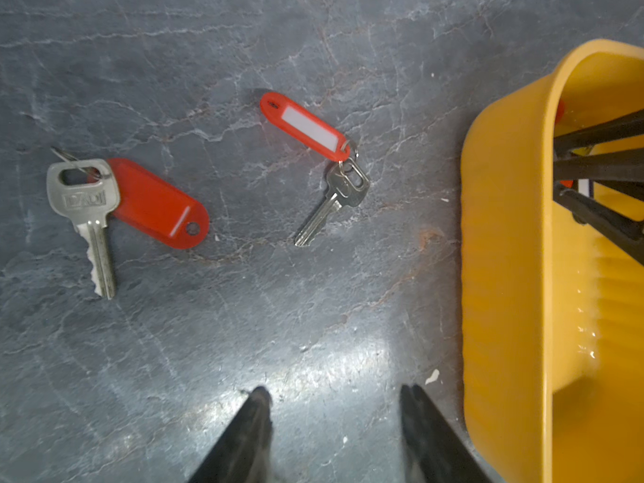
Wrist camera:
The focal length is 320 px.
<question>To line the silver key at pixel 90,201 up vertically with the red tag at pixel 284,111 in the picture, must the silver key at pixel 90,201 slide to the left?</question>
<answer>no</answer>
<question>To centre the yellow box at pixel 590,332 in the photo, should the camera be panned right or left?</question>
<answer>right</answer>
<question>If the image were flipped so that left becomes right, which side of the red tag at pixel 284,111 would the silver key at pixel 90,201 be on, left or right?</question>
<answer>right</answer>
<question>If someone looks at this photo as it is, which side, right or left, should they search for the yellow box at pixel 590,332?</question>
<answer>right</answer>
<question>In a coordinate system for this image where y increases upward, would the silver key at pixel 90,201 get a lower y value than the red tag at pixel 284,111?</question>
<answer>yes</answer>
